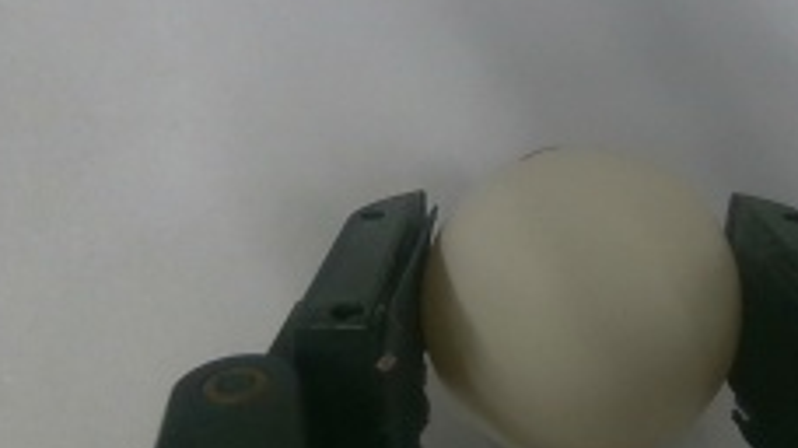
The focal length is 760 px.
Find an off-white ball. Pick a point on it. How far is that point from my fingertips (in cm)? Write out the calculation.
Where the fingertips would meet: pixel (559, 260), depth ≈ 11.2 cm
Off-white ball: pixel (579, 278), depth ≈ 7.0 cm
Forward = object depth − fingertip depth = 7.0 − 11.2 = -4.2 cm
Right of the fingertips ≈ -0.1 cm
Down from the fingertips ≈ -0.1 cm
Straight-line distance = √(forward² + right² + down²) = √((-4.2)² + (-0.1)² + (-0.1)²) = 4.2 cm
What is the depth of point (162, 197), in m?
0.123
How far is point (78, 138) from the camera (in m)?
0.123
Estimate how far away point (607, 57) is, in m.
0.131
